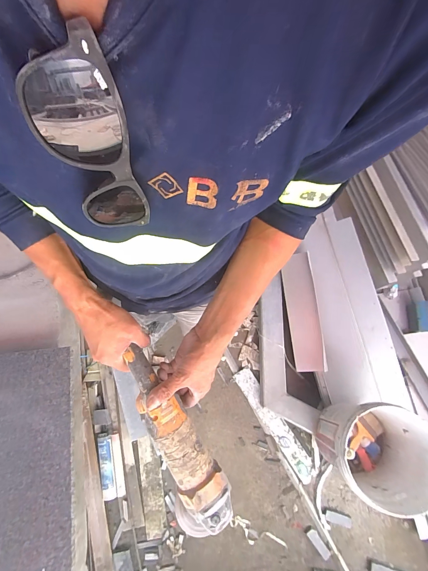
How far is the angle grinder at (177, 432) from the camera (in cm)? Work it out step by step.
Edges: (136, 344), (199, 538)
Real size ≈ 31.4 cm
Size in pixels = sqrt((199 - 136)^2 + (538 - 344)^2) = 204 px
Focal length ≈ 280 px
Distance = focal length * real size / size in pixels = 280 * 31.4 / 204 = 43.1 cm
